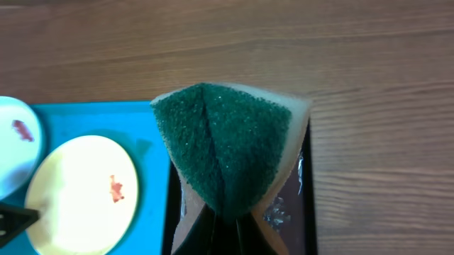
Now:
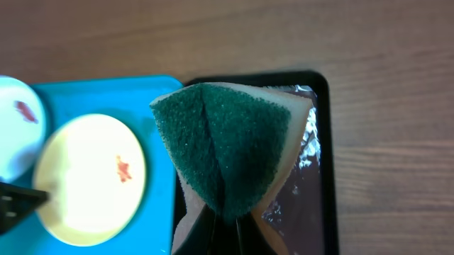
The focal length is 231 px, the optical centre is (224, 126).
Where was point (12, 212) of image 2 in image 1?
[2, 230]
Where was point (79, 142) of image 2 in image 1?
[74, 161]
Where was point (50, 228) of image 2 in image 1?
[38, 248]
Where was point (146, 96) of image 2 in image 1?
[142, 119]
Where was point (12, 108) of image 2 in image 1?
[10, 126]
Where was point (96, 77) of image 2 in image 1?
[94, 99]
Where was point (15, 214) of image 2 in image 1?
[4, 233]
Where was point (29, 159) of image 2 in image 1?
[22, 177]
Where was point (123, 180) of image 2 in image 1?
[115, 200]
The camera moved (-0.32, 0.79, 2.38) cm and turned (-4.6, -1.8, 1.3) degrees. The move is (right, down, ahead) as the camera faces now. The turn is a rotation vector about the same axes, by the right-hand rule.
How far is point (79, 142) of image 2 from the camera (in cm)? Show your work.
Match in image 1: (74, 161)
Lens distortion: small
Without the rotation = (74, 161) rotated by (4.6, 1.8, -1.3) degrees = (86, 145)
Parallax in x = 86 − 79 = 7 px, too small to triangulate
Estimated depth ≈ 36.8 cm
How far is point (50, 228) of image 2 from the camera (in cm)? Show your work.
Match in image 1: (38, 248)
Lens distortion: small
Without the rotation = (38, 248) rotated by (4.6, 1.8, -1.3) degrees = (59, 226)
Parallax in x = 59 − 50 = 9 px, too small to triangulate
Estimated depth ≈ 33.4 cm
